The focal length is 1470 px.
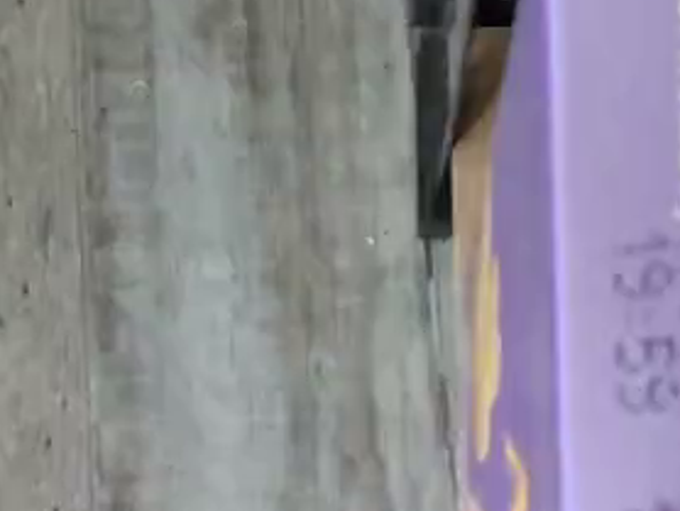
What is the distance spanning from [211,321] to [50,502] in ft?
0.197

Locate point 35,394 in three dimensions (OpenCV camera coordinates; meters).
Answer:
(-0.076, 0.035, 0.371)

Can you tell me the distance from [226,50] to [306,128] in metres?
0.029

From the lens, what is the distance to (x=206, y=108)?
0.381 metres

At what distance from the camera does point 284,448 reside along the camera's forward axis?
14.50 inches

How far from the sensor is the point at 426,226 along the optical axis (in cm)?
37.0

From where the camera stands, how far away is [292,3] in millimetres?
385

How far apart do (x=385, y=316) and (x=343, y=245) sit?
2.1cm

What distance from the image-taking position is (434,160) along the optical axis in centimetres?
34.0

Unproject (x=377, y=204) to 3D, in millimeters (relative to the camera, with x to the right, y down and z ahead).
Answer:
(10, -13, 377)

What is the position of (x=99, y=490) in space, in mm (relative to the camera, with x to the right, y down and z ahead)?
(-60, 59, 367)

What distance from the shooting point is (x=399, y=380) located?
0.370 meters

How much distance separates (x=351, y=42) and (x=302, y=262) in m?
0.058

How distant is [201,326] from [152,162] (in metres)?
0.044

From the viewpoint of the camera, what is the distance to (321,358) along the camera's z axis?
37.2cm

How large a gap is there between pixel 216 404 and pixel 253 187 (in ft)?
0.184

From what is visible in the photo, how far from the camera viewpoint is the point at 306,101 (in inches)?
15.02

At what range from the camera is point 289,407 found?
0.370 m
